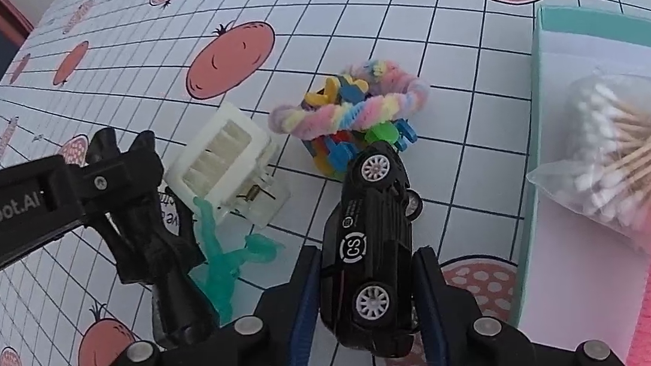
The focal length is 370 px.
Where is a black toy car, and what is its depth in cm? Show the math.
Location: (368, 233)
Edges: (322, 245), (411, 250)
Size in the image = √((411 - 322)² + (250 - 245)²) = 89 px
Physical size ≈ 2.8 cm
Depth = focal length · physical size / size in the image = 370 · 2.8 / 89 = 11.6 cm
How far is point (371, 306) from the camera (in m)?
0.10
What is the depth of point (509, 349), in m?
0.07
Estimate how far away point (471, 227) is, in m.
0.15
